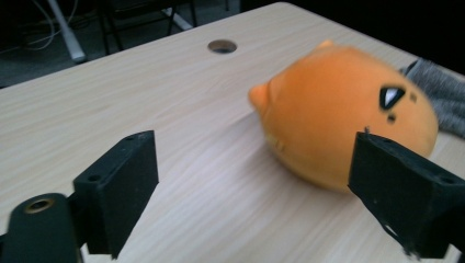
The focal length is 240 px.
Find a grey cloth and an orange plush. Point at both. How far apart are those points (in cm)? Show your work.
Grey cloth: pixel (443, 88), depth ≈ 31.8 cm
Orange plush: pixel (339, 94), depth ≈ 17.6 cm
Gap in the image plane ≈ 20.7 cm
Depth gap = 31.8 - 17.6 = 14.2 cm
Total distance = √(gap in the image plane² + depth gap²) = √(20.7² + 14.2²) = 25.1 cm
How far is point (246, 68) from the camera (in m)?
0.366
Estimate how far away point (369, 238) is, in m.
0.202
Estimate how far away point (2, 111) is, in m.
0.286
